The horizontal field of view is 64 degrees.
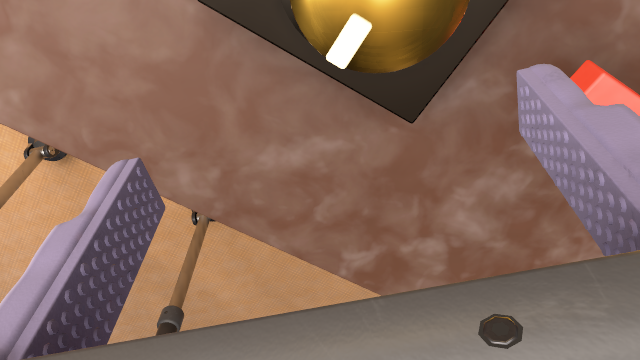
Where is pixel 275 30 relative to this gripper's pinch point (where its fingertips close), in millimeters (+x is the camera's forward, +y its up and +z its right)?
(160, 81, -29)

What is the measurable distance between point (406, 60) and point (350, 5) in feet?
0.14

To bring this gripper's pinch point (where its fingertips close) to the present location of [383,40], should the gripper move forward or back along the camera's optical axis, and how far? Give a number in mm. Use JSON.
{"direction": "forward", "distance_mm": 108}

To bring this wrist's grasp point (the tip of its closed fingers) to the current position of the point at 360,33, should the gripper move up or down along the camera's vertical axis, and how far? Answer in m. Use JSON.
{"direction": "up", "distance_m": 0.063}

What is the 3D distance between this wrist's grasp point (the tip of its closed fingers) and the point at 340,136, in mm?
258

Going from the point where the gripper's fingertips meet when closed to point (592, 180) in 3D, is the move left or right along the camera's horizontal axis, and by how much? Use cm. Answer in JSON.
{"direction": "right", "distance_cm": 5.2}

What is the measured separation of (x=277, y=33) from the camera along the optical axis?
0.31 metres

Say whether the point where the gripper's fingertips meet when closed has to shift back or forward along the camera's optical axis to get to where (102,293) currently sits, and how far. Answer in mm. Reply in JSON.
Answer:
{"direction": "back", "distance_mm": 32}

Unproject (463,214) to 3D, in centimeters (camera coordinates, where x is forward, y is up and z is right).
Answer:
(45.0, -3.0, 12.6)

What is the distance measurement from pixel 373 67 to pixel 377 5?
33 mm

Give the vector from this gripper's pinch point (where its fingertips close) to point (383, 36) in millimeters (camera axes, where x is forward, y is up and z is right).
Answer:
(107, 62, 30)

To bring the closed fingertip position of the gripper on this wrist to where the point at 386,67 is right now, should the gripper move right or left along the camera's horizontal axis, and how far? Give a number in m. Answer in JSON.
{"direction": "right", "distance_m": 0.034}

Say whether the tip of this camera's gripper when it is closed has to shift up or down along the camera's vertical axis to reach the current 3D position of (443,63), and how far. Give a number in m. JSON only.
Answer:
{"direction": "up", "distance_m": 0.063}

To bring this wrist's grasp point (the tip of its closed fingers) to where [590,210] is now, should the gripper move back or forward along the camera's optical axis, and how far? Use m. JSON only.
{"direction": "back", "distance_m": 0.047}

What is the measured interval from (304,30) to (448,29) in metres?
0.07

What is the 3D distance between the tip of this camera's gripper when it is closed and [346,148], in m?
0.26

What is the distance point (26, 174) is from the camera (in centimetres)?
116.8

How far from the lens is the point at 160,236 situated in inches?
57.88

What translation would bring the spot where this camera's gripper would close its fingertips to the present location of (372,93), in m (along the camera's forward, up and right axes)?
(0.183, 0.046, 0.032)

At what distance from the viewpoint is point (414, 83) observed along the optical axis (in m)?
0.33
